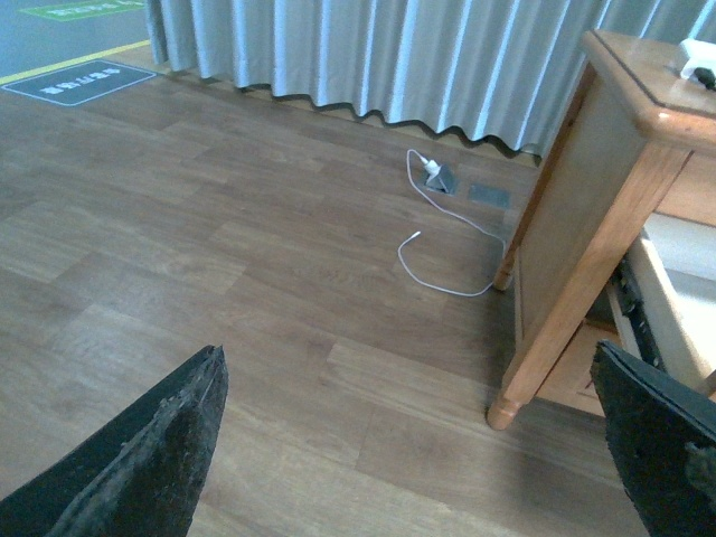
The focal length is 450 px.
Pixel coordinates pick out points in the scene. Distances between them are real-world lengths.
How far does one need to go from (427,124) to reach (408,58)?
0.25m

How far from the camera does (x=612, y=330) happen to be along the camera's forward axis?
51.4 cm

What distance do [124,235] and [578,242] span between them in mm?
899

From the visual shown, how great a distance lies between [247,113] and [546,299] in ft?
4.50

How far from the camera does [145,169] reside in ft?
3.96

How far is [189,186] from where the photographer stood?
3.815ft

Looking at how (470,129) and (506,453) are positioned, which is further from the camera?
(470,129)

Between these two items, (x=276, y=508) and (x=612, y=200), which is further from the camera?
(x=276, y=508)

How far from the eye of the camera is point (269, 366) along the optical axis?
0.75 meters

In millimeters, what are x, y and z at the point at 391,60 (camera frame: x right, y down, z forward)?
(115, -731, 1517)

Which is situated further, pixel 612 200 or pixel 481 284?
pixel 481 284

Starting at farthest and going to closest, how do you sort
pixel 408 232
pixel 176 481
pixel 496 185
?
pixel 496 185
pixel 408 232
pixel 176 481

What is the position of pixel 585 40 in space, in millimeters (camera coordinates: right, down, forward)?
(325, -333, 629)

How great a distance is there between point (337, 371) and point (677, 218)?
52.7 centimetres

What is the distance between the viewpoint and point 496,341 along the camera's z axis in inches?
34.09

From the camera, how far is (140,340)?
0.76 meters

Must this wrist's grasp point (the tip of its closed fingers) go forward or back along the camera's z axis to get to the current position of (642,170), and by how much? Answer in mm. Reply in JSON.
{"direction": "forward", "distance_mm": 297}

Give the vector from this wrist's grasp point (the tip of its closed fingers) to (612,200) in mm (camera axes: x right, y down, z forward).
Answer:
(237, -93, 325)

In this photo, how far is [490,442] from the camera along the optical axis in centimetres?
68.6

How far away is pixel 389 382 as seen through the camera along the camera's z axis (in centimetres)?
75.6

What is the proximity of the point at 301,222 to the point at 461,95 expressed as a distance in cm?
84.1

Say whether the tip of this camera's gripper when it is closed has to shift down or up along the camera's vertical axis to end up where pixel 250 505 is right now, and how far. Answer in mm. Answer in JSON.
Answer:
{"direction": "down", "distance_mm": 275}

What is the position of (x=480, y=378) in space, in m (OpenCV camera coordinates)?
(0.218, 0.183, 0.787)

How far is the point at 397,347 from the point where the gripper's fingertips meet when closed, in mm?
732

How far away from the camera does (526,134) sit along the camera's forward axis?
5.069 ft

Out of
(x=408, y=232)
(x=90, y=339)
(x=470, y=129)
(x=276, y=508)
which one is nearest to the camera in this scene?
(x=276, y=508)

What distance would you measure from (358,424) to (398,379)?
0.12 metres
